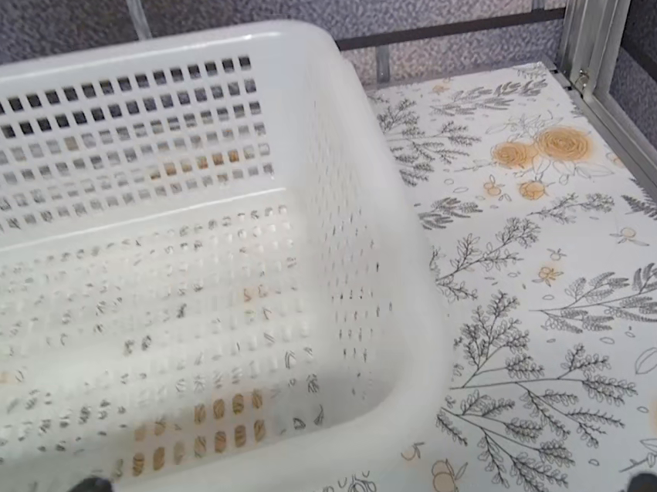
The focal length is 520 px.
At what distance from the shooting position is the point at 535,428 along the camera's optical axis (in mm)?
247

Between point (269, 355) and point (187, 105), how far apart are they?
163mm

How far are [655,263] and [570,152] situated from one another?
10.5 cm

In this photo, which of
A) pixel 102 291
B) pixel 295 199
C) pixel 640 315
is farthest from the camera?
pixel 295 199

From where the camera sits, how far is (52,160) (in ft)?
1.14

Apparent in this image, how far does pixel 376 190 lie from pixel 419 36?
0.32m

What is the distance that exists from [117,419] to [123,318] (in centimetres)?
6.1

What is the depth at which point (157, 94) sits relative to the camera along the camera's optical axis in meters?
0.33

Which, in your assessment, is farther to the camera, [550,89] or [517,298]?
[550,89]

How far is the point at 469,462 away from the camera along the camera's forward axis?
9.55 inches

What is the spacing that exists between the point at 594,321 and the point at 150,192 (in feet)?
0.95

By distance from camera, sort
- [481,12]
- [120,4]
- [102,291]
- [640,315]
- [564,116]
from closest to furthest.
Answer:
[640,315]
[102,291]
[564,116]
[120,4]
[481,12]

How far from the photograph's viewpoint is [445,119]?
0.41 metres

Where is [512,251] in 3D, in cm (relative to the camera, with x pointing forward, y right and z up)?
(31.7, 11.5, -0.3)

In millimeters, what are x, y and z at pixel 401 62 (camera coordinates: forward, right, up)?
(495, 73, 169)

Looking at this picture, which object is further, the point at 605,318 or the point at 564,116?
the point at 564,116

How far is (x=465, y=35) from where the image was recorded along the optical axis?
1.581 ft

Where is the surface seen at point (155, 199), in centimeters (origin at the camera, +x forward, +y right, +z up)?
(36.7, -11.8, 3.1)

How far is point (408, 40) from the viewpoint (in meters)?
0.48

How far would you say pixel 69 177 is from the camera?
1.158 feet

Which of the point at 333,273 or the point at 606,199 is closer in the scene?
the point at 333,273

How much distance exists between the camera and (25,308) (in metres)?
0.33

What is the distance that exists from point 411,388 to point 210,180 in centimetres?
25.0
